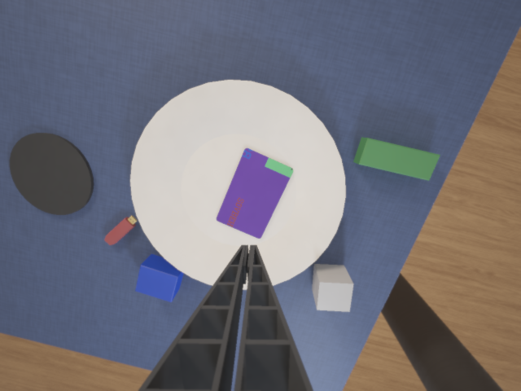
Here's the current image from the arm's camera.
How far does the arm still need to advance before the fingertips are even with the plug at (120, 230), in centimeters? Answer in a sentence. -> Depth-wise, along the approach, the plug at (120, 230) lies in front of the fingers by 10.7 centimeters.
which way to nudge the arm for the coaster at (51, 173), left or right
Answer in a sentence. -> The coaster at (51, 173) is positioned to the gripper's left.
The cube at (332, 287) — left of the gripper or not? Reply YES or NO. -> NO
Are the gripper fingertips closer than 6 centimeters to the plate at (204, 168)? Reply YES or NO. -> NO
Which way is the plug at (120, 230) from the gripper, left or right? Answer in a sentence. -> Aligning the TCP with the plug at (120, 230) requires a shift to the left.
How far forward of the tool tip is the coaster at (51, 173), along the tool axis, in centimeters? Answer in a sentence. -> In the gripper's forward direction, the gap from the tips to the coaster at (51, 173) measures 11.4 centimeters.
